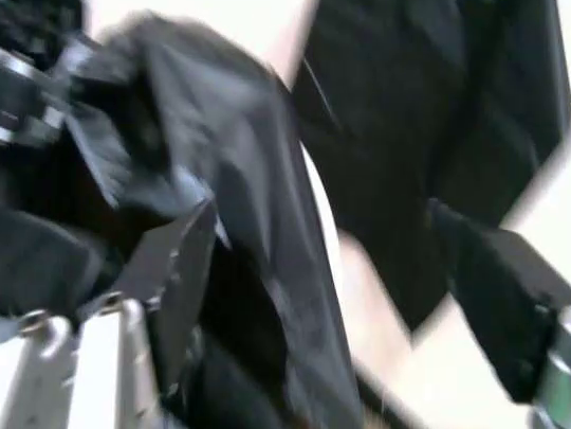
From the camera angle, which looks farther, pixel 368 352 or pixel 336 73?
pixel 368 352

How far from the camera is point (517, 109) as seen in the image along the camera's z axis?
346mm

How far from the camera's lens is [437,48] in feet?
1.220

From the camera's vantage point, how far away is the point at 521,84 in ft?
1.114

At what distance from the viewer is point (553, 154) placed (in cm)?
33.6

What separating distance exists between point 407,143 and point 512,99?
112mm

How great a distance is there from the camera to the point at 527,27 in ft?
1.077

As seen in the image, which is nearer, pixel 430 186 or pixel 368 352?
pixel 430 186

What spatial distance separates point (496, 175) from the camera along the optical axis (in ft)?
1.213

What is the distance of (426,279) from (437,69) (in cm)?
19.5

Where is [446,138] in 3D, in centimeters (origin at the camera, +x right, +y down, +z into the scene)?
(18.5, -6.6, 39.3)

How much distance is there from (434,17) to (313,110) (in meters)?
0.158

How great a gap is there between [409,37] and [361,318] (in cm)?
35.4

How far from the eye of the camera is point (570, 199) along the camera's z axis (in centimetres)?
39.2

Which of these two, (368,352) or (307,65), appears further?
(368,352)

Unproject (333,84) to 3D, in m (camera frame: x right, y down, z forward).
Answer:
(0.059, -0.121, 0.424)

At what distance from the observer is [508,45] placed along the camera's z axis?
339mm
